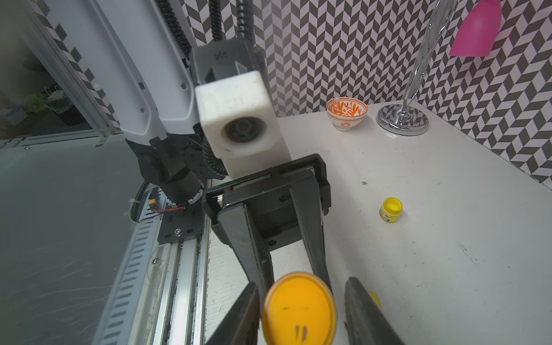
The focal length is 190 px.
Given point (x=80, y=192) and point (x=106, y=161), the farther one from the lens is point (x=106, y=161).
Comparing point (x=400, y=327) with point (x=163, y=268), the object at greater depth is point (x=163, y=268).
From the look of it, point (x=373, y=164) is 48.0 cm from the camera.
